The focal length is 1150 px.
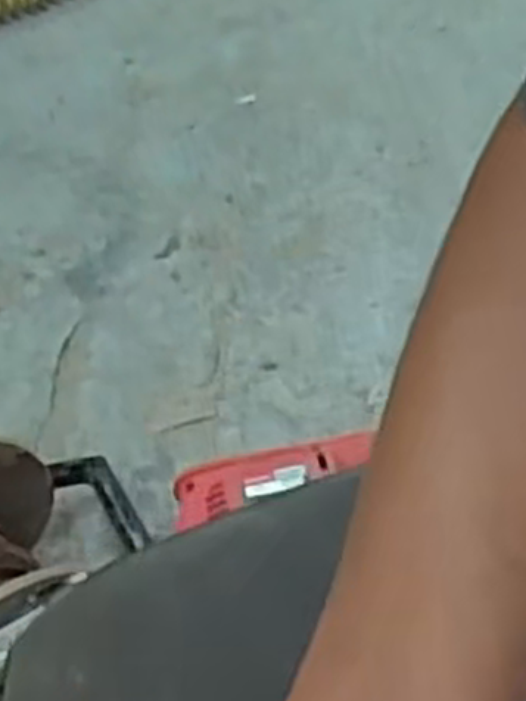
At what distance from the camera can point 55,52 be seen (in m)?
1.255

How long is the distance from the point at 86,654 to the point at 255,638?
6.6 cm

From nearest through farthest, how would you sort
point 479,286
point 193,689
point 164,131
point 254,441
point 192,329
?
point 479,286
point 193,689
point 254,441
point 192,329
point 164,131

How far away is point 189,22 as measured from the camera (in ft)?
4.259

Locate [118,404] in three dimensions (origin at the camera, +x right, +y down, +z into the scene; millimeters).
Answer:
(-118, 44, 937)

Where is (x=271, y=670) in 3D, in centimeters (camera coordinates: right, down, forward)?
(0.3, 12.2, 45.0)

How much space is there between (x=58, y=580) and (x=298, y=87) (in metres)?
0.689

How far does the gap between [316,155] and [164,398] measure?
12.82 inches

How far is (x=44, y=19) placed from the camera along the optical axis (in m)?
1.293

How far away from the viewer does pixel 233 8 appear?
130.9 cm

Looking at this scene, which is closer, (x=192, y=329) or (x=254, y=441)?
(x=254, y=441)

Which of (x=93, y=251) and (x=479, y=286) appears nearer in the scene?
(x=479, y=286)

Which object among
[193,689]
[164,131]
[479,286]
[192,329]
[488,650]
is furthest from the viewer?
[164,131]

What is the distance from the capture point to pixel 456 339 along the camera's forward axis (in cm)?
34.7

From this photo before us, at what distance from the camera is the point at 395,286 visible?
999mm

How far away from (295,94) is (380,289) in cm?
29.3

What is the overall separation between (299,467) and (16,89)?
24.72 inches

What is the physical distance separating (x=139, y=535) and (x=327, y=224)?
38.4cm

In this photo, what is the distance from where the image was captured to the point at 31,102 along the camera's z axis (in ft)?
3.977

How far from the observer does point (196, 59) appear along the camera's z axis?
1254mm

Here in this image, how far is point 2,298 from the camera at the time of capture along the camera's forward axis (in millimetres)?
1027

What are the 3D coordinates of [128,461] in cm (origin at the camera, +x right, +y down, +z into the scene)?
(-10.5, 8.6, 90.1)
